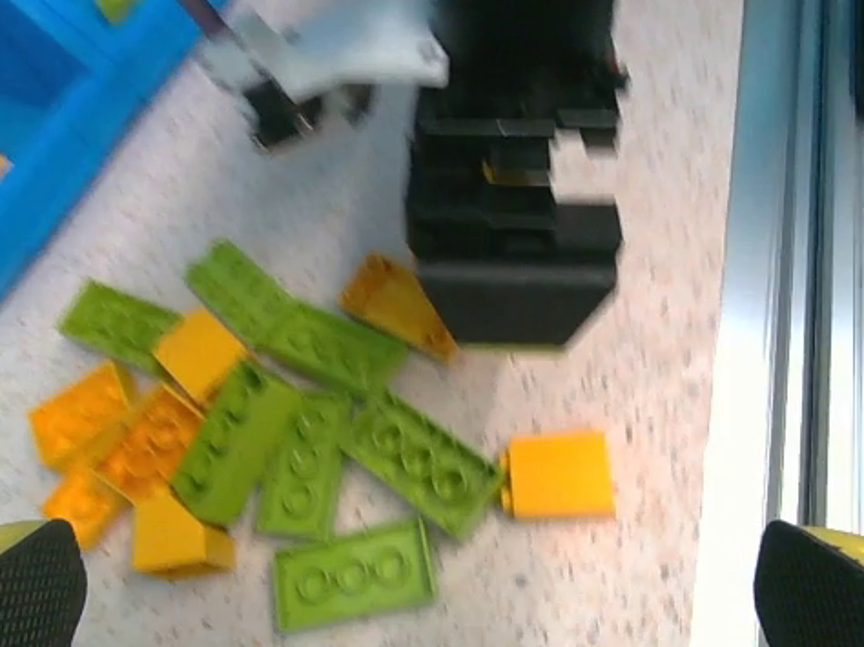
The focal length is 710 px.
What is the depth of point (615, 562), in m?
0.271
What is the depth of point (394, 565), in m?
0.281
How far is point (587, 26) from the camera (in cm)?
20.3
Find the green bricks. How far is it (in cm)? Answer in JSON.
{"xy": [350, 573], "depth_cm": 28.3}
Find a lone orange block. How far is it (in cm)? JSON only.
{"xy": [560, 474], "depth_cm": 27.6}
